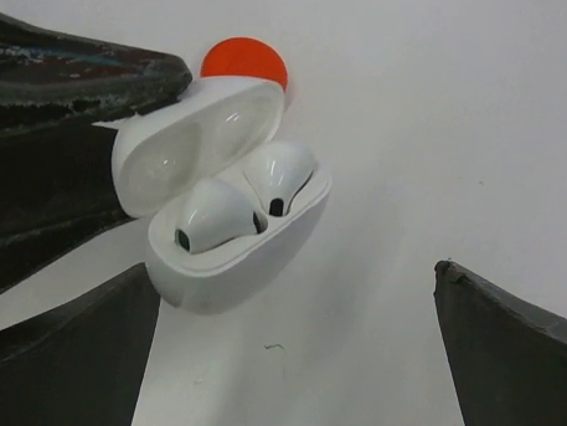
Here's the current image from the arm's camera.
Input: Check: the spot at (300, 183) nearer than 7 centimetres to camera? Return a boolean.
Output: false
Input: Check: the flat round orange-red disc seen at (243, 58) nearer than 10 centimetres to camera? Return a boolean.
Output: false
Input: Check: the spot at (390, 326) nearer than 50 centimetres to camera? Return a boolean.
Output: true
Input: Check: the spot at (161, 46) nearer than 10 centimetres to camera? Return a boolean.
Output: false
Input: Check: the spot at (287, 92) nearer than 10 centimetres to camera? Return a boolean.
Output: false
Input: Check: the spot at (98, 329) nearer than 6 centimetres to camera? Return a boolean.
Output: false
